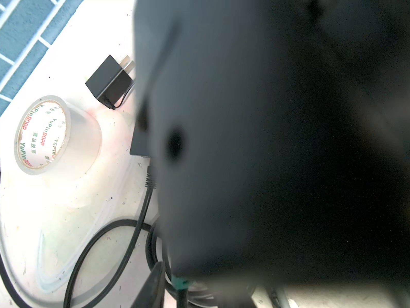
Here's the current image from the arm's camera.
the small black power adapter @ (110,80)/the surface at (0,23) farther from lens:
The surface at (0,23)
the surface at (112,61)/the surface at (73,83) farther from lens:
The surface at (73,83)
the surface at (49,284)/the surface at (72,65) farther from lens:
The surface at (72,65)
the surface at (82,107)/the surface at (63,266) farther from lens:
The surface at (82,107)
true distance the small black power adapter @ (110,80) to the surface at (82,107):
76 mm
